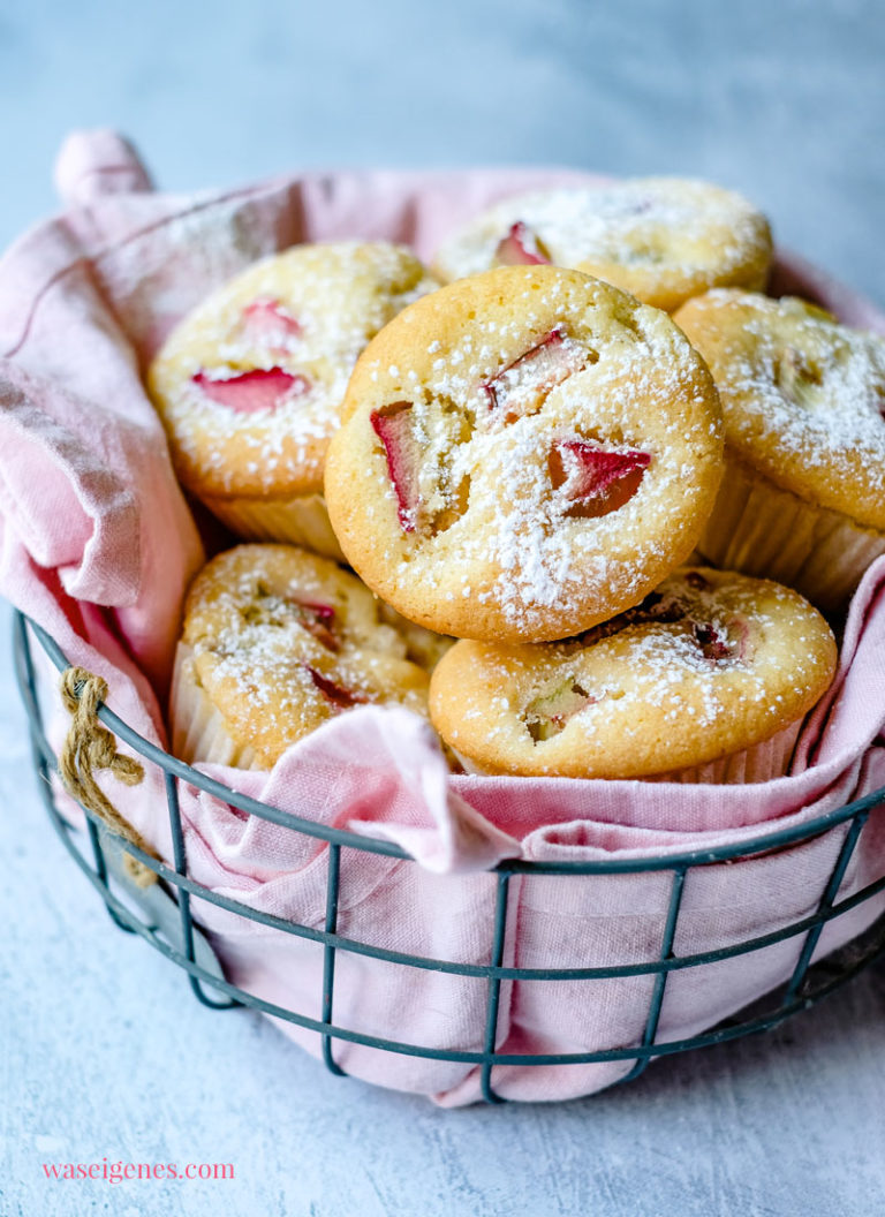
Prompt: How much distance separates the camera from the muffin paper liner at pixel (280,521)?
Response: 38.7cm

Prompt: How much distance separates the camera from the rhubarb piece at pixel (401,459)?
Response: 33.9cm

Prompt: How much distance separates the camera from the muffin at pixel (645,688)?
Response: 33.0cm

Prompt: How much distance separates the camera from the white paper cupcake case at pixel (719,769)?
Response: 34.0cm

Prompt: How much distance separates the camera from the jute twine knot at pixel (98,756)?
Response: 32.9cm

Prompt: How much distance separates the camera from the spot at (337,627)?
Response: 37.6cm

